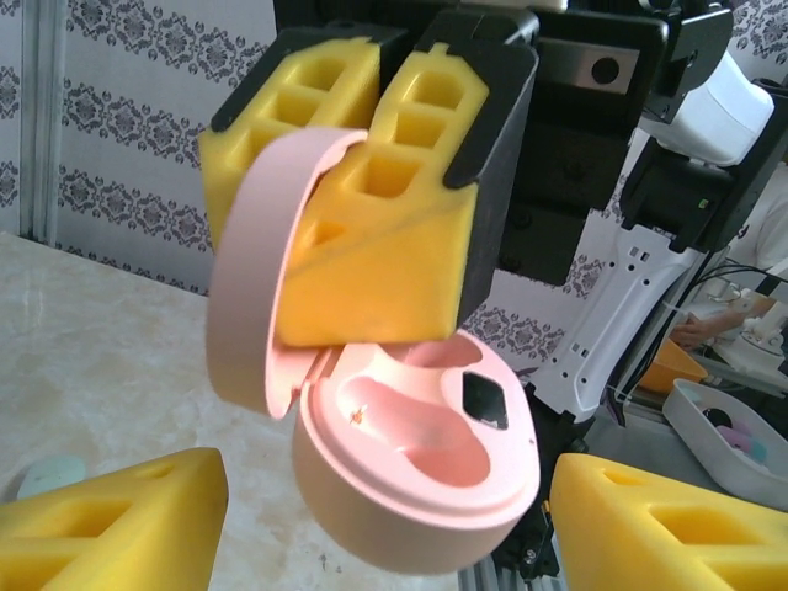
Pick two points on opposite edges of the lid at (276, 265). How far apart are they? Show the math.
Actual size ≈ 4.4 cm
Endpoints: (249, 408), (303, 130)
Size in pixels = √((303 - 249)² + (408 - 130)²) = 283 px
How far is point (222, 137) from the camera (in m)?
0.096
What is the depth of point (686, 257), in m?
0.421
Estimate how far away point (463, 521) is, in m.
0.064
